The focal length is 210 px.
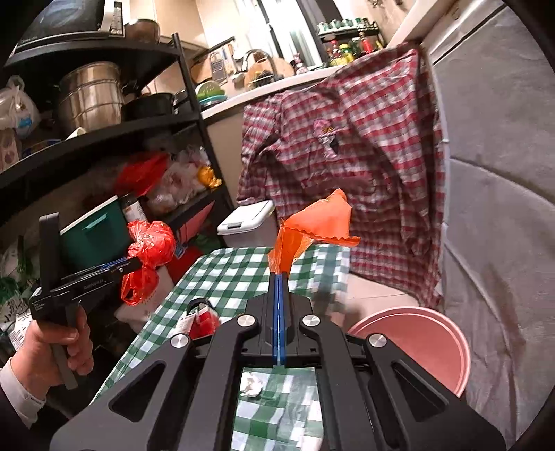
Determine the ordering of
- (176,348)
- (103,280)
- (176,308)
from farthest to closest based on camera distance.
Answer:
(176,308) → (103,280) → (176,348)

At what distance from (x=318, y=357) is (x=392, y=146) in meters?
0.512

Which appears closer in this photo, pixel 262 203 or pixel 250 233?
pixel 250 233

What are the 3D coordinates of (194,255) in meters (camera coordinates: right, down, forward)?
(-0.344, 0.114, 0.832)

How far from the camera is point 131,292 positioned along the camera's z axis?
25.7 centimetres

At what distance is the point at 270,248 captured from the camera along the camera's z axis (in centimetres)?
62.2

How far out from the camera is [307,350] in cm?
6.8

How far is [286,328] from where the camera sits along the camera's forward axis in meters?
0.078

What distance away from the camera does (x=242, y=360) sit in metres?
0.067

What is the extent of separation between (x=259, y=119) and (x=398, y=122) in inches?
21.75

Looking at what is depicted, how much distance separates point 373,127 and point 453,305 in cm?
46.1

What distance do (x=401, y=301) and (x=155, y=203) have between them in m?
0.968

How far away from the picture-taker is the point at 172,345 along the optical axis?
61mm

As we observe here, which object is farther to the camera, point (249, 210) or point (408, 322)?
point (249, 210)

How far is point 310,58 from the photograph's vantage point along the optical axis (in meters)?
1.103

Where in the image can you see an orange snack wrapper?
[312, 226]

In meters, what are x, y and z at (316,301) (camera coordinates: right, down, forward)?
(0.077, 0.143, 0.392)

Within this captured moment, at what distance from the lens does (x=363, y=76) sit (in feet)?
1.394

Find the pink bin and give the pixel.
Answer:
(447, 350)
